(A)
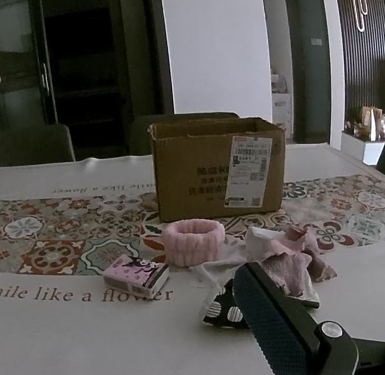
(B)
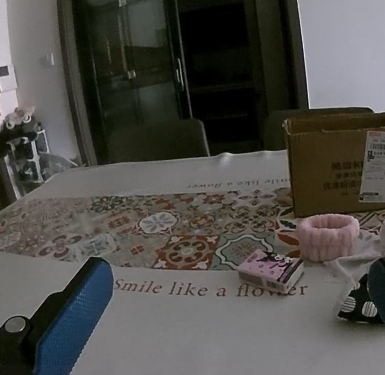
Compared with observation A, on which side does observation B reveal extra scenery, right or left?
Left.
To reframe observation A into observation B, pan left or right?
Left.
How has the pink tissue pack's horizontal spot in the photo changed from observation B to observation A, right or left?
Left.
